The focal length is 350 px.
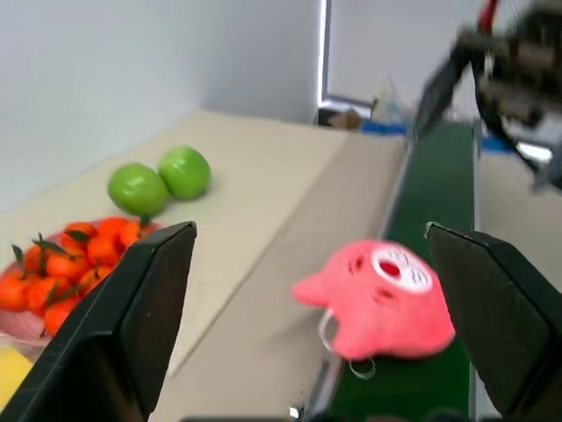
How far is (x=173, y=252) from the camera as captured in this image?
0.270 feet

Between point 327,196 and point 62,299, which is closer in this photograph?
point 62,299

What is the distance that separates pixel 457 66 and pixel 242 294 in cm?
27.7

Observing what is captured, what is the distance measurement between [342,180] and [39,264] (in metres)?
0.407

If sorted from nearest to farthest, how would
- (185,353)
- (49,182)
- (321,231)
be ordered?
(185,353) → (321,231) → (49,182)

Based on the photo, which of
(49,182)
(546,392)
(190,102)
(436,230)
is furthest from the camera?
(190,102)

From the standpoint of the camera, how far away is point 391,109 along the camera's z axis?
3.929 ft

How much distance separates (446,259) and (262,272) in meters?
0.309

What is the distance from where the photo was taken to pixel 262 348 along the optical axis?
31.1cm

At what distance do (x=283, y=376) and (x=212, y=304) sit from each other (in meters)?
0.107

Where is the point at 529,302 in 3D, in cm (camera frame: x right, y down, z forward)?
(4.6, 1.7, 6.3)

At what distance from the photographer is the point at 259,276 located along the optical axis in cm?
38.4

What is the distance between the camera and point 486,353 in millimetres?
74

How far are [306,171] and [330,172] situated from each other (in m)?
0.039

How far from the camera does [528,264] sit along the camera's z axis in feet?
0.234

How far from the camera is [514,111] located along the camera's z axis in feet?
0.694

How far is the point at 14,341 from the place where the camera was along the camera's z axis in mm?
310

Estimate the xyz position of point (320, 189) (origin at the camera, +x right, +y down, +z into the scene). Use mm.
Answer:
(60, -34, 528)

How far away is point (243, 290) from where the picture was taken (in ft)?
1.206

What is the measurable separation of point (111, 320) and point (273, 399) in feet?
0.815

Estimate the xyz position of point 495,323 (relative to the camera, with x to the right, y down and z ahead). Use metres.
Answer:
(0.045, 0.023, 0.072)

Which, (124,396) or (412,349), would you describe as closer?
(124,396)

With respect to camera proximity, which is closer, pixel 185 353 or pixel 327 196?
pixel 185 353
